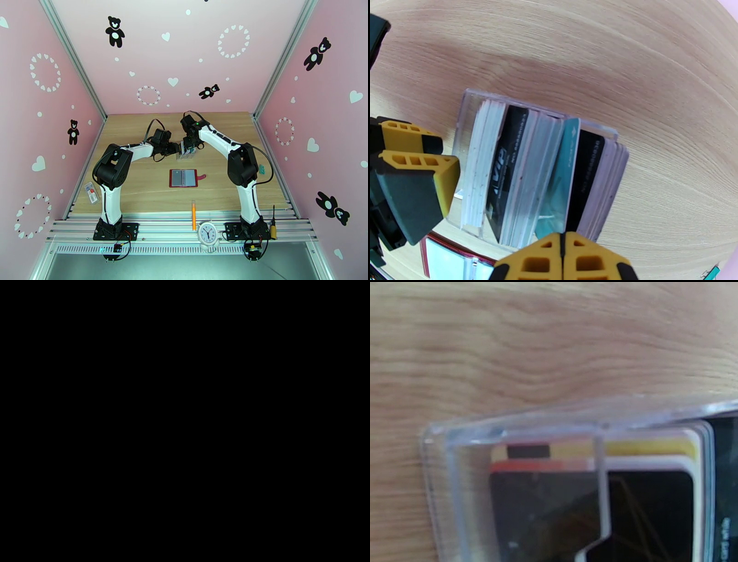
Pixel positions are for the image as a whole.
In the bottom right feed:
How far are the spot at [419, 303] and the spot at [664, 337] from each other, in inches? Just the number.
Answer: 4.8
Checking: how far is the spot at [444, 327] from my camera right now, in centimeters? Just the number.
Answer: 10.2
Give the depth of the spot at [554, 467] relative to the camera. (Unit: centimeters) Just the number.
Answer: 9.5
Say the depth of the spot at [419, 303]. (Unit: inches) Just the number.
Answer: 3.8
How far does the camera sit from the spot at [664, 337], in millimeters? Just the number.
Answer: 178
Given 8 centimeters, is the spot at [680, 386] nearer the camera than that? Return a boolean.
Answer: false
